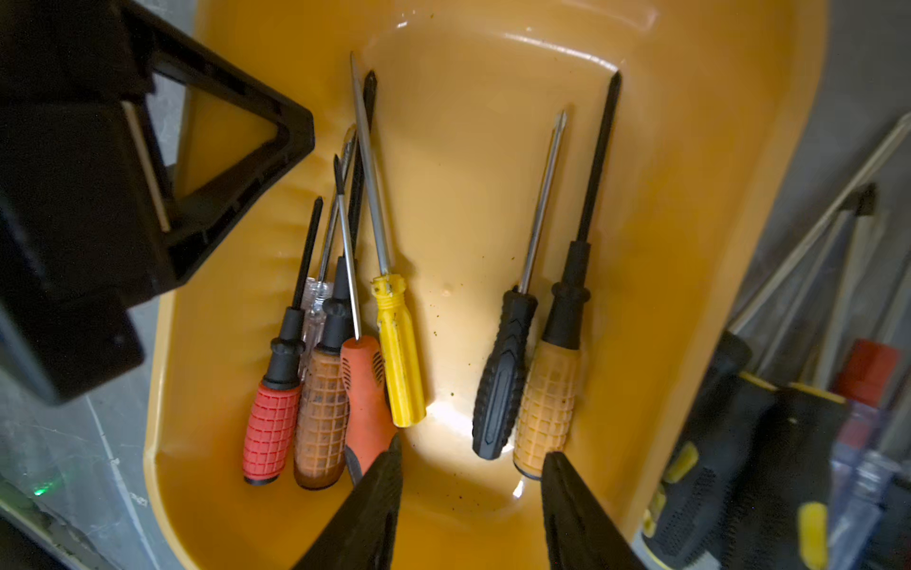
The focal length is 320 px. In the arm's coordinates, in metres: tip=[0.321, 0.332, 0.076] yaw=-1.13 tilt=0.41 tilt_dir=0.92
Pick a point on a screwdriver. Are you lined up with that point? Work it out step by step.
Screwdriver: pixel (498, 398)
Going straight down, the gripper lands at: (483, 397)
Gap right in the image ≈ 0.007 m
Gap up in the image ≈ 0.000 m
Image right, in the arm's axes = (cos(yaw), sin(yaw)) = (cos(-1.13), sin(-1.13)) = (0.427, -0.904)
Image up, in the arm's axes = (-sin(yaw), cos(yaw)) = (0.904, 0.427)
Move = gap right × image right + gap up × image up = 0.007 × (0.427, -0.904) + 0.000 × (0.904, 0.427) = (0.003, -0.006) m
Goal = tip + move = (0.321, 0.332) + (0.003, -0.006) = (0.324, 0.326) m
Distance to move = √(0.003² + (-0.006)²) = 0.007 m
Lined up (within 0.02 m)? 0.007 < 0.02, so yes
